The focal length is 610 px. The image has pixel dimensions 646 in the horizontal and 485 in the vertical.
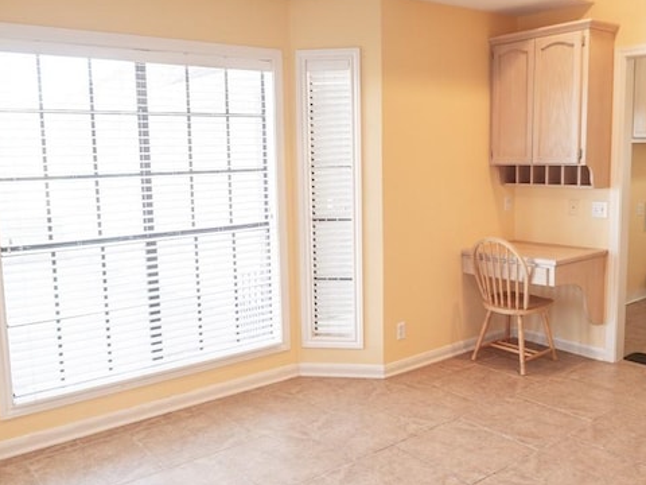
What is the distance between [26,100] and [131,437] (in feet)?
5.99

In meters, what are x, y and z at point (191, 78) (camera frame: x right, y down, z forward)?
(-0.76, -0.95, 3.51)

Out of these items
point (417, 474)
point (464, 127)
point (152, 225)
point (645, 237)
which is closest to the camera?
point (417, 474)

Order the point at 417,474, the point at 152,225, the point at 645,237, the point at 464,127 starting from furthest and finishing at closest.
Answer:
the point at 645,237
the point at 464,127
the point at 152,225
the point at 417,474

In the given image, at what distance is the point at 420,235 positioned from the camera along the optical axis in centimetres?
417

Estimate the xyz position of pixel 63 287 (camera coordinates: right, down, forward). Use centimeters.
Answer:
(-135, 23, 320)

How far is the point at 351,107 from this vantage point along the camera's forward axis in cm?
387

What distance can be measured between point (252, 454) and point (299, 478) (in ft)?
1.13

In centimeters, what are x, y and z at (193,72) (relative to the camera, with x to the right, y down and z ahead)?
(-75, -99, 351)

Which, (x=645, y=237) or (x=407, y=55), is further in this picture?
(x=645, y=237)

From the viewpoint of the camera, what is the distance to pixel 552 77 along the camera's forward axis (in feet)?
13.2

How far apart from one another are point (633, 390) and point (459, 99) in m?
2.22

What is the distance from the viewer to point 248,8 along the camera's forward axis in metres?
3.65

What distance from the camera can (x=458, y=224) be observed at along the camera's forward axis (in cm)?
439

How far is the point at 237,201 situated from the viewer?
3784 mm

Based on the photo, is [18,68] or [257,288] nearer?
[18,68]

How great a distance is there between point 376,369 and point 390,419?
25.0 inches

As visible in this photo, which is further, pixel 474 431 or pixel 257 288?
pixel 257 288

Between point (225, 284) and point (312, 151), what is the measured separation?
3.35ft

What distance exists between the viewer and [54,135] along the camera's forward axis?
3104mm

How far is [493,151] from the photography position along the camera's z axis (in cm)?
448

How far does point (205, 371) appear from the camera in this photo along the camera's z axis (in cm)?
374

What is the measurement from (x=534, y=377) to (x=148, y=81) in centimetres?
305
